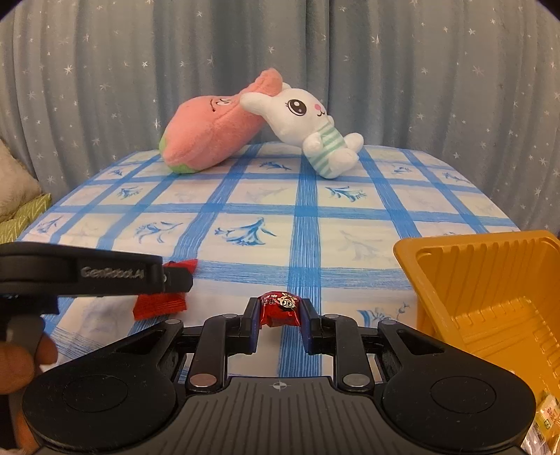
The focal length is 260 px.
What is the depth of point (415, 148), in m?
0.596
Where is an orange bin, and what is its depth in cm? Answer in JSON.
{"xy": [489, 291], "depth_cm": 16.4}
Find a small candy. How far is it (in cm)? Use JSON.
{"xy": [279, 305], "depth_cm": 13.4}
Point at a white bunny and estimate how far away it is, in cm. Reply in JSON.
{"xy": [294, 114], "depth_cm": 32.2}
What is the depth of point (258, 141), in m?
0.563
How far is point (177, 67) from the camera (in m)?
0.509
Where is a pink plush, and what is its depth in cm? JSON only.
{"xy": [207, 130], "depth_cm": 35.6}
